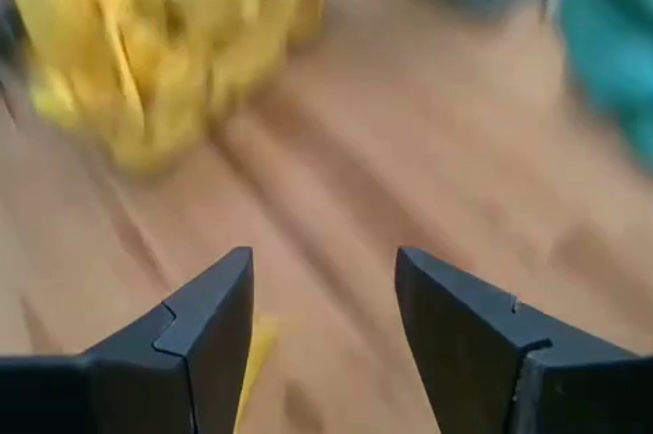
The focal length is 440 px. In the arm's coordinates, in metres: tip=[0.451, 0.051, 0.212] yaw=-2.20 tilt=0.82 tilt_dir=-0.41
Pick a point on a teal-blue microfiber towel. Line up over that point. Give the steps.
Teal-blue microfiber towel: at (638, 23)
Where the gripper would land: (376, 348)
Error right in the image ~ 0.224 m
Error up in the image ~ 0.239 m
Image right, in the arm's axes = (cos(yaw), sin(yaw)) = (cos(-2.20), sin(-2.20)) = (-0.589, -0.808)
Image up, in the arm's axes = (-sin(yaw), cos(yaw)) = (0.808, -0.589)
Move = error right * image right + error up * image up = 0.224 * (-0.589, -0.808) + 0.239 * (0.808, -0.589) = (0.061, -0.322) m
New position = tip + move = (0.451, 0.051) + (0.061, -0.322) = (0.512, -0.271) m
Distance to move = sqrt(0.061**2 + (-0.322)**2) = 0.328 m
Already lined up (within 0.02 m)? 0.328 >= 0.02, so no
